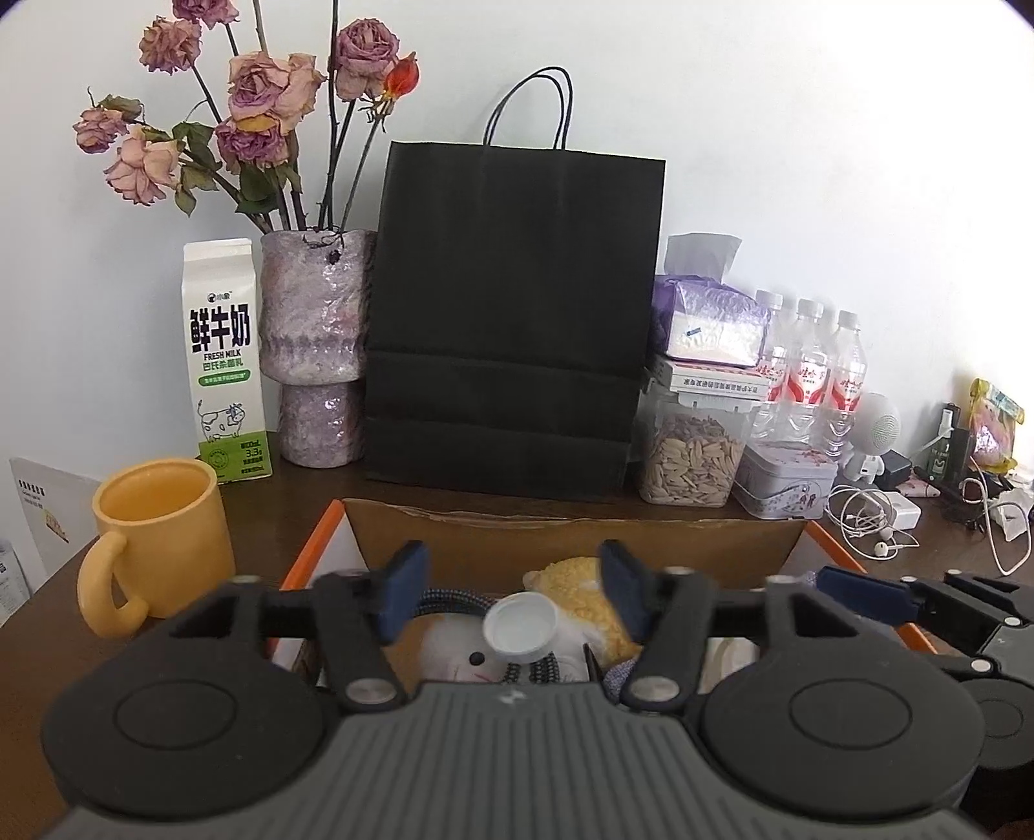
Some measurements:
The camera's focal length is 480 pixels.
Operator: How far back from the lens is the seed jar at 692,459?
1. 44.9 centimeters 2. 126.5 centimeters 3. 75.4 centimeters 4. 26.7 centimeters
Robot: 1
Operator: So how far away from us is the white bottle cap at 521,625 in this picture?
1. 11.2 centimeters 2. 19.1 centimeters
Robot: 2
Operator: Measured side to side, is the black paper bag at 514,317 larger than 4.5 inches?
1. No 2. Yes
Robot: 2
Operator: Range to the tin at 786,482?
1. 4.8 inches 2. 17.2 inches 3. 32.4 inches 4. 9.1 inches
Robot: 2
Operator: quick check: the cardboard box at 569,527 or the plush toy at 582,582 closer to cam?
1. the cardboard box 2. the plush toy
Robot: 2
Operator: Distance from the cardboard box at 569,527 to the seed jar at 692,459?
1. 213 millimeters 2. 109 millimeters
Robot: 1
